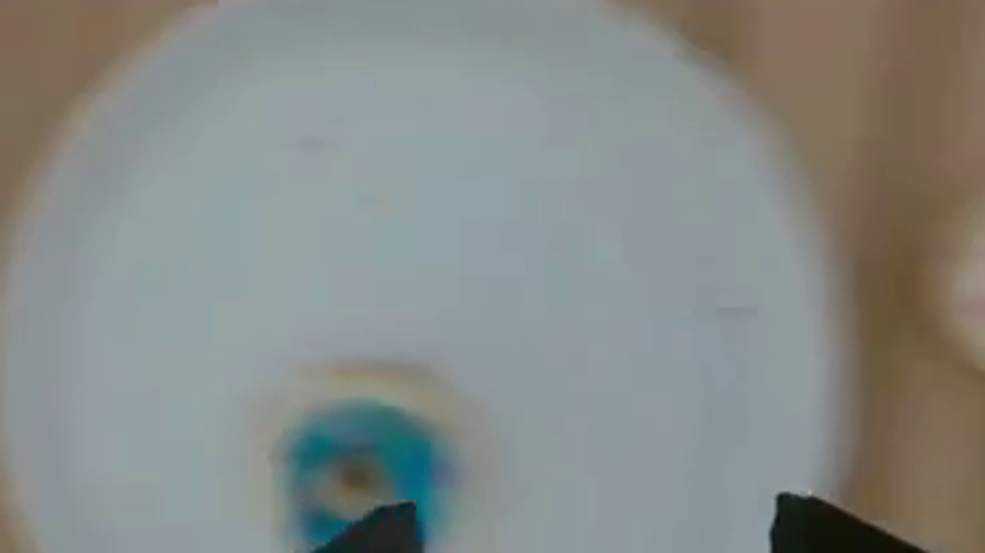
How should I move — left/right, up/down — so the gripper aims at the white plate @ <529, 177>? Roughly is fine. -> Left 1 centimetre; up 3 centimetres
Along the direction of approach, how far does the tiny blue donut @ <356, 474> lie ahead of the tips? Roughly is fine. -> About 9 centimetres
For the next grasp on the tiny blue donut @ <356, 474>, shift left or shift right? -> Left
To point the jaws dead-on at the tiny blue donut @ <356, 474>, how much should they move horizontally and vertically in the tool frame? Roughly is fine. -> Left 5 centimetres / down 4 centimetres
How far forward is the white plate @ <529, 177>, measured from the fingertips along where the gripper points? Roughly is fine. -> About 12 centimetres
